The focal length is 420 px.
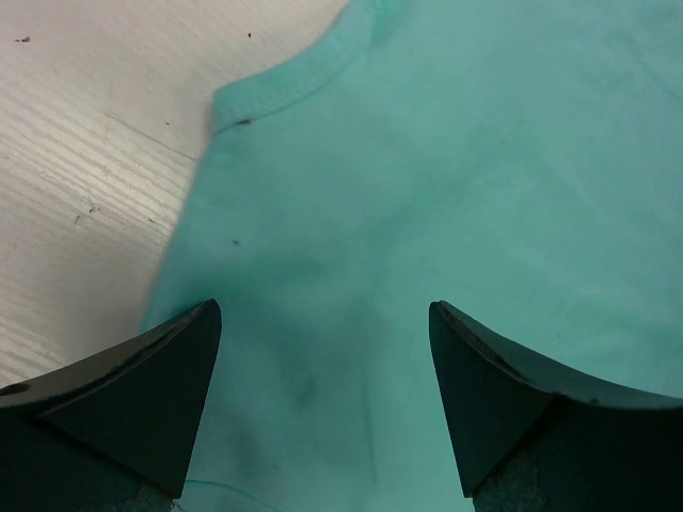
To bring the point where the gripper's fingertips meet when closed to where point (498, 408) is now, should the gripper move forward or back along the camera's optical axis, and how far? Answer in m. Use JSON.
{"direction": "back", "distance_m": 0.064}

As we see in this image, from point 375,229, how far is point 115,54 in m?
0.119

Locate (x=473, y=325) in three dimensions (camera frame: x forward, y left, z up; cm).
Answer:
(11.5, -3.7, -1.8)

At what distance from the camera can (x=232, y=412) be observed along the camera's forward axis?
16.5cm

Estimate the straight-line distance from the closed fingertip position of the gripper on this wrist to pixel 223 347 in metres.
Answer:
0.045

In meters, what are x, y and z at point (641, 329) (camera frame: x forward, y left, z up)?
(0.297, -0.217, -0.049)

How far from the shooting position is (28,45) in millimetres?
131

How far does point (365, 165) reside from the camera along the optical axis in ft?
0.605

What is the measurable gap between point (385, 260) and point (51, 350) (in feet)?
0.440

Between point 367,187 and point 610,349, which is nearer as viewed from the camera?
point 367,187

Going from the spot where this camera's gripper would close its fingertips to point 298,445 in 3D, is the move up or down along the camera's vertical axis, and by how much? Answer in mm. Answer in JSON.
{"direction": "down", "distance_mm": 62}

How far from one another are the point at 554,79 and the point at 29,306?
27.9 centimetres

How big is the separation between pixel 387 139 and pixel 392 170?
1.4 centimetres

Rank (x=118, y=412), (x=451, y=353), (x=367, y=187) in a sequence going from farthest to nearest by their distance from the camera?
(x=367, y=187) > (x=451, y=353) > (x=118, y=412)

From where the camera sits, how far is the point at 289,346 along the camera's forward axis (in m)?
0.176

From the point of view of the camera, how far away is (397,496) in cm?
20.3

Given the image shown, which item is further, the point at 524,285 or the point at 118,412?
the point at 524,285

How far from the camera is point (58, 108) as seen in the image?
0.444ft

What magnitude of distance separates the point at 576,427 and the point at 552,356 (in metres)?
0.222

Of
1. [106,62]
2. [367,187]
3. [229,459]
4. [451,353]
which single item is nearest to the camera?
[451,353]

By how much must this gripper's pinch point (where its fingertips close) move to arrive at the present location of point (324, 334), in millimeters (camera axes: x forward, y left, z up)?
(33, 1, -15)

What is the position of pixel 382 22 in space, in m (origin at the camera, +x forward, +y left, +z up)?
(0.184, -0.019, 0.105)

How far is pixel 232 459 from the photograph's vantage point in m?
0.166

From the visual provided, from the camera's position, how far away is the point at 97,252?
5.58 inches

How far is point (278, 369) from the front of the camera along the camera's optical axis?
173 millimetres

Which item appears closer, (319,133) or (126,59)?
(126,59)

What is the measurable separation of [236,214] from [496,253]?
0.143 metres
